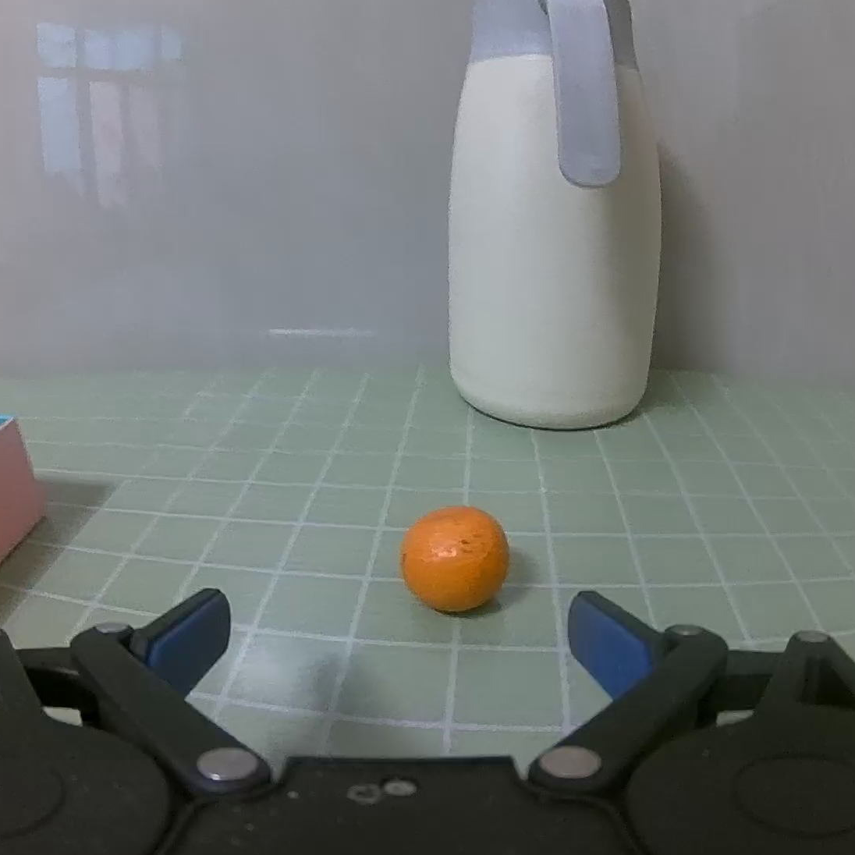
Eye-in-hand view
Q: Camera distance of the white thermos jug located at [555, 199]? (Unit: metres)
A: Somewhere near 0.257 m.
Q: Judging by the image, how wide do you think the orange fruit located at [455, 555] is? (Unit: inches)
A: 1.5 in or so.
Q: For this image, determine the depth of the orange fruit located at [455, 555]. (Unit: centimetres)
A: It's 18.7 cm away.
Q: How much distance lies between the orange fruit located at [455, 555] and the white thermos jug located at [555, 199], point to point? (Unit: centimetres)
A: It comes to 18.3 cm.
